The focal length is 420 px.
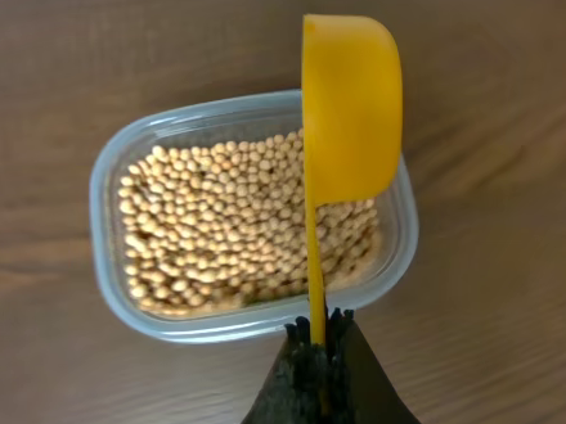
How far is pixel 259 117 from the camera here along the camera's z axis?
0.761 feet

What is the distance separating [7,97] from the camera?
30.4cm

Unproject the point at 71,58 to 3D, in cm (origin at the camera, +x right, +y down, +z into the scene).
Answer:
(-15.3, -11.2, 31.1)

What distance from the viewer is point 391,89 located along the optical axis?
12.3 cm

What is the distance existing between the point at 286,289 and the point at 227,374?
0.260 feet

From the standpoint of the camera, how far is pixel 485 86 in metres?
0.309

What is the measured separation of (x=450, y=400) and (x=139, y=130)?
0.245 meters

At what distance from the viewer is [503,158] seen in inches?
11.60

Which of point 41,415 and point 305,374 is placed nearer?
point 305,374

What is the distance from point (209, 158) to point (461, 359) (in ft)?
0.667

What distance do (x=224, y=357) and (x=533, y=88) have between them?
305 millimetres

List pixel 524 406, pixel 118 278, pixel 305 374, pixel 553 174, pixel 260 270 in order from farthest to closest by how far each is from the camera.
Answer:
pixel 553 174
pixel 524 406
pixel 260 270
pixel 118 278
pixel 305 374

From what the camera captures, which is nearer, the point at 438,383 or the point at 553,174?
the point at 438,383

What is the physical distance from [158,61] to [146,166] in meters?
0.117

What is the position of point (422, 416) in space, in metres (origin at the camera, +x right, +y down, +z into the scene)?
(0.088, 0.128, 0.255)

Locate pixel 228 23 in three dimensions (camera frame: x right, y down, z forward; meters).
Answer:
(-0.041, -0.143, 0.319)

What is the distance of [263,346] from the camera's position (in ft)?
0.871

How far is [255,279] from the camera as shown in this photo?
22.6 cm

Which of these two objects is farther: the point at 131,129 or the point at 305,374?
the point at 131,129

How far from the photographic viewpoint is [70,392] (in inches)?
10.25

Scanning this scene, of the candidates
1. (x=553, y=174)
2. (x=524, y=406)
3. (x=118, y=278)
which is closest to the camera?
(x=118, y=278)

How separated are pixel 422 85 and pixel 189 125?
181mm

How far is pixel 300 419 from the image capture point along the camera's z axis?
0.066 meters
